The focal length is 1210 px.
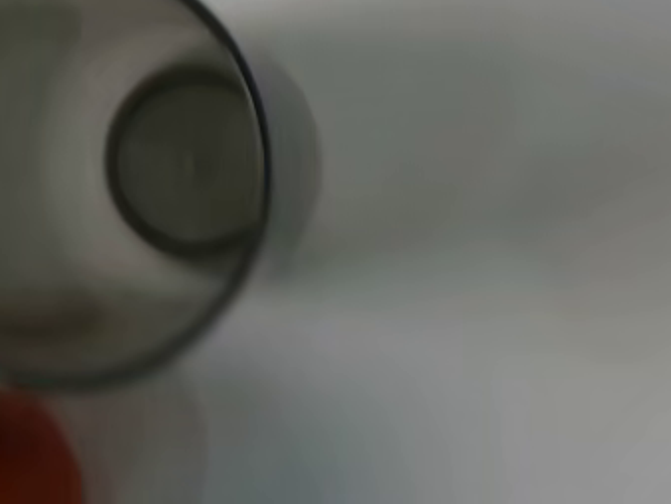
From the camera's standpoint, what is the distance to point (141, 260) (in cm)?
30.9

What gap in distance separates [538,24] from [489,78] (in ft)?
0.058

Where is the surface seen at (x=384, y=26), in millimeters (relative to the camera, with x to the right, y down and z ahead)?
(12, -56, 300)

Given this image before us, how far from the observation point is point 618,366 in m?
0.298

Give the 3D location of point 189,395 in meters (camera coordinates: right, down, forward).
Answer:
(-0.037, 0.037, 0.310)

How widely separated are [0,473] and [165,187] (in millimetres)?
84

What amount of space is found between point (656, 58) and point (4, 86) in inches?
6.02

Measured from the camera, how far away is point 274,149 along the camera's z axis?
30.4cm

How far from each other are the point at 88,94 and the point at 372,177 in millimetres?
73

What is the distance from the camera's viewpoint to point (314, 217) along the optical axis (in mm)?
304

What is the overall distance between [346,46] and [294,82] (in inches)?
0.62

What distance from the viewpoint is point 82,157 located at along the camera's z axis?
0.307m

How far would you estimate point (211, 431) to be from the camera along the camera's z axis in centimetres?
31.0

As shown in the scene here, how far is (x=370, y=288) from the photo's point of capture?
0.996 ft

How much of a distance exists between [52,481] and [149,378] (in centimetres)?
4.5

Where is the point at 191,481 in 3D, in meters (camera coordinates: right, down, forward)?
(-0.037, 0.059, 0.312)

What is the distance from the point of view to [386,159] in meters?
0.302

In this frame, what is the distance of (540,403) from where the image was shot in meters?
0.301
